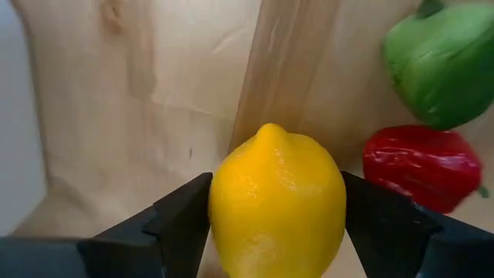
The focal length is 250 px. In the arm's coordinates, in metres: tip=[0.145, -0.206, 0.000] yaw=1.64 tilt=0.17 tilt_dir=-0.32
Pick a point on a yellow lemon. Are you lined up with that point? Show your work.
Yellow lemon: at (277, 202)
Where the gripper would land: (272, 185)
Gap right in the image ~ 0.000 m
Gap up in the image ~ 0.018 m (measured in the arm's xy plane; from this camera angle, the point appears below the landing spot)
Image right, in the arm's axes = (cos(yaw), sin(yaw)) = (cos(1.64), sin(1.64)) = (-0.069, 0.998)
Image up, in the arm's axes = (-sin(yaw), cos(yaw)) = (-0.998, -0.069)
Move = gap right * image right + gap up * image up = 0.000 * (-0.069, 0.998) + 0.018 * (-0.998, -0.069) = (-0.018, -0.001) m
New position = tip + move = (0.145, -0.206) + (-0.018, -0.001) = (0.127, -0.207) m
Distance to move = sqrt((-0.018)**2 + (-0.001)**2) = 0.018 m
Lined up (within 0.02 m)? 0.018 < 0.02, so yes
